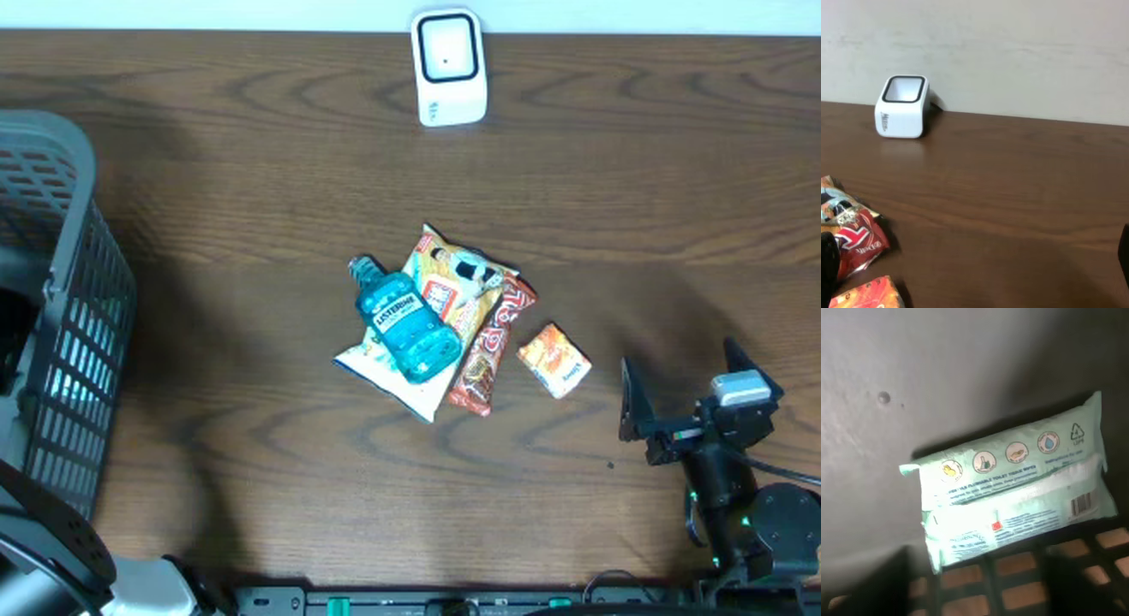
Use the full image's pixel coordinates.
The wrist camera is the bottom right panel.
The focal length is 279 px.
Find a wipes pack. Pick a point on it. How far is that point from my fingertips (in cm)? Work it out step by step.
Where the fingertips would meet: at (974, 561), depth ≈ 9.5 cm
Wipes pack: at (1013, 493), depth ≈ 15.8 cm
Forward = object depth - fingertip depth = 15.8 - 9.5 = 6.3 cm
Right of the fingertips ≈ 2.2 cm
Down from the fingertips ≈ -1.6 cm
Straight-line distance = sqrt(forward^2 + right^2 + down^2) = sqrt(6.3^2 + 2.2^2 + (-1.6)^2) = 6.9 cm
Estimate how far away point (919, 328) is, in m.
0.142
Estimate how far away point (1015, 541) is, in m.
0.171
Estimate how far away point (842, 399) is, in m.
0.150
